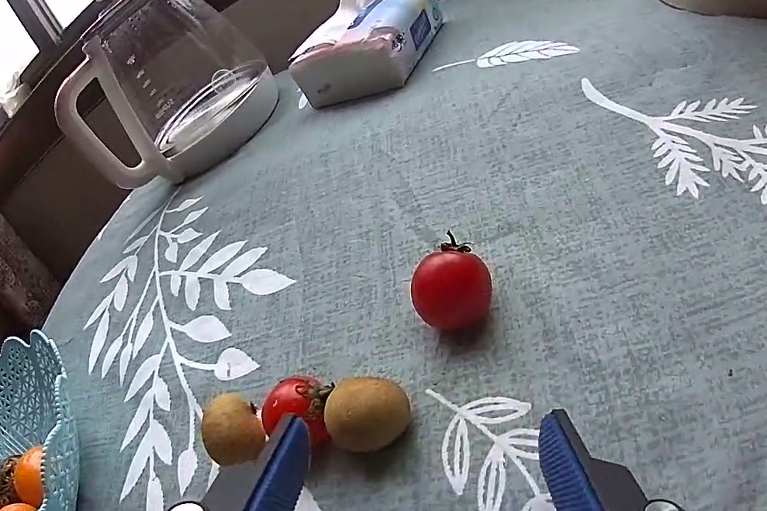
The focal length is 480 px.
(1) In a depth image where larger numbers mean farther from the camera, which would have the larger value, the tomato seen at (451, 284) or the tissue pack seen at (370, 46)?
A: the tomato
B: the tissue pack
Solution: B
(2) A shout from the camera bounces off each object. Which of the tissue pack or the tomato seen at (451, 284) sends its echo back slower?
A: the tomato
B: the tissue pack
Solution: B
